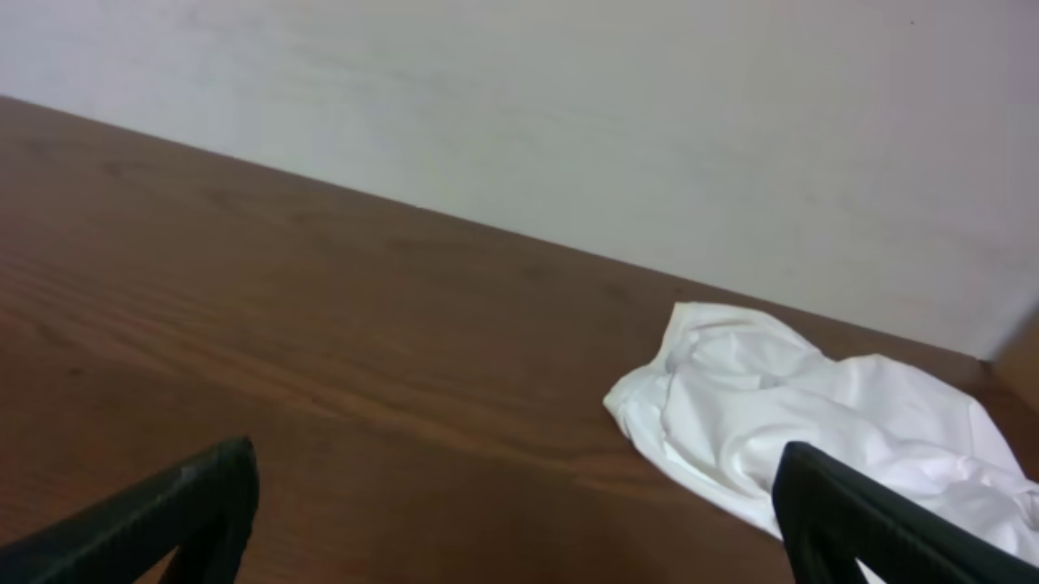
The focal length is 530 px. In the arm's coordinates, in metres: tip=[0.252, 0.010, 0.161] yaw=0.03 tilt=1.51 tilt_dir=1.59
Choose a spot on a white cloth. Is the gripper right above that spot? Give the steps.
White cloth: at (737, 391)
Where the gripper would land: below the picture
Offset right in the picture ≈ 0.178 m
Offset up in the picture ≈ 0.220 m
Picture right, in the arm's axes = (cos(yaw), sin(yaw)) = (cos(0.03), sin(0.03)) = (1.000, 0.030)
Picture up, in the arm's axes = (-sin(yaw), cos(yaw)) = (-0.030, 1.000)
Move = offset right × picture right + offset up × picture up = 0.178 × (1.000, 0.030) + 0.220 × (-0.030, 1.000) = (0.171, 0.225) m
Goal = tip + move = (0.252, 0.010) + (0.171, 0.225) = (0.423, 0.235) m
Distance to move = √(0.171² + 0.225²) = 0.283 m
Lined up (within 0.02 m)? 0.283 ≥ 0.02, so no
